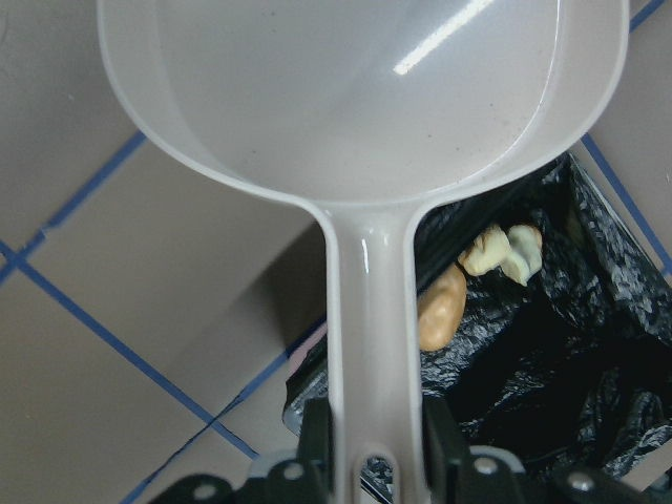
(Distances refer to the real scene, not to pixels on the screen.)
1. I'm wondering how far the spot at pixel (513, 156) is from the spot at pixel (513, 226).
approx. 24.9cm
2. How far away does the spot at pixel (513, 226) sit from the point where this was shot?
approx. 45.9cm
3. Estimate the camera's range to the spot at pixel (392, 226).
approx. 17.8cm
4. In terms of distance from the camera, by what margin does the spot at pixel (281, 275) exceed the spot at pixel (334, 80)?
approx. 23.0cm
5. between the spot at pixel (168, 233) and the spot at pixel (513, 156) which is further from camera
the spot at pixel (168, 233)
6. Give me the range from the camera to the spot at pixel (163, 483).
approx. 51.3cm
